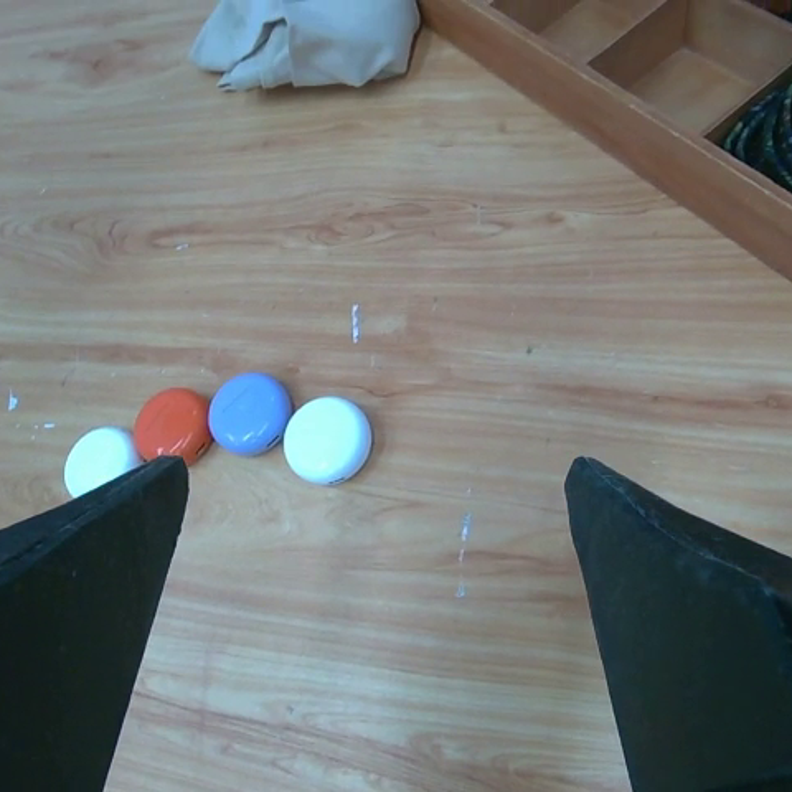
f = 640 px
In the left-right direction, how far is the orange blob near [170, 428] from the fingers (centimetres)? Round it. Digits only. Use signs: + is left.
13
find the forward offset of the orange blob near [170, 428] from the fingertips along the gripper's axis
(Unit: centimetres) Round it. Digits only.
14
